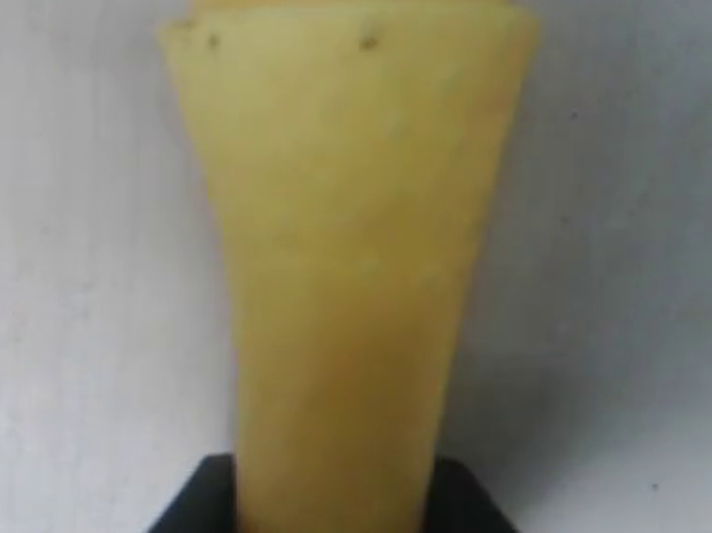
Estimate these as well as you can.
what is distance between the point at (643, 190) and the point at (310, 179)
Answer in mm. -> 49
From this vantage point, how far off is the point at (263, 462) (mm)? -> 99
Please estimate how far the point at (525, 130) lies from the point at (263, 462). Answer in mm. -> 53
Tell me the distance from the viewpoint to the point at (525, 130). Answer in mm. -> 118
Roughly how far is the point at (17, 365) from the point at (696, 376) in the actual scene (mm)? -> 92
